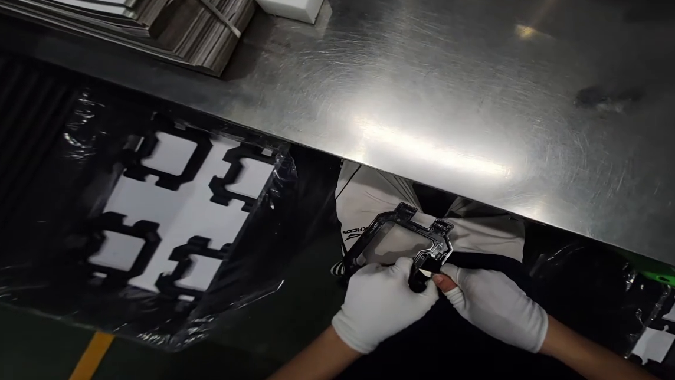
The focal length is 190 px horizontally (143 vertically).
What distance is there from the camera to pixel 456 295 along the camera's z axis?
0.696ft

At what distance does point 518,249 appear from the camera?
0.308 m

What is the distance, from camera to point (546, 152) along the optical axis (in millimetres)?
158

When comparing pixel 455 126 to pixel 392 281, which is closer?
pixel 455 126

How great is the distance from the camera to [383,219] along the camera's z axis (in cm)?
32.2

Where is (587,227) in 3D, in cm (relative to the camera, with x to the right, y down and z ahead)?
(30.3, 6.7, 14.6)

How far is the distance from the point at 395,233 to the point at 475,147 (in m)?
0.262

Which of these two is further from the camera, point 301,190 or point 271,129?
point 301,190

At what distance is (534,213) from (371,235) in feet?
0.806

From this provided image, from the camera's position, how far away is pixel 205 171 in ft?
1.882

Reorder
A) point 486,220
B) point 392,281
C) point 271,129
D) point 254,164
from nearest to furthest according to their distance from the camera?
point 392,281, point 271,129, point 486,220, point 254,164

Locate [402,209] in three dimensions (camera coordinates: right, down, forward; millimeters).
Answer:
(102, 44, 306)

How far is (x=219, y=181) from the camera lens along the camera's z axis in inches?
21.36

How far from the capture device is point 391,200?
14.89 inches

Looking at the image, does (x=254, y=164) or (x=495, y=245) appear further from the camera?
(x=254, y=164)

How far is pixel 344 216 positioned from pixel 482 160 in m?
0.301

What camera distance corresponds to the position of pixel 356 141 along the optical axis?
0.798 feet

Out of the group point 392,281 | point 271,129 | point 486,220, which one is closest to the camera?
point 392,281

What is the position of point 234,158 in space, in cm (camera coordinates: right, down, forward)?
(-20.1, -9.0, 53.9)

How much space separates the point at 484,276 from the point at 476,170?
0.604 feet

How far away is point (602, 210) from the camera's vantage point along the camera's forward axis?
0.442 ft

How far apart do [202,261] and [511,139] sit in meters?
0.715

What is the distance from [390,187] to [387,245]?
149 mm
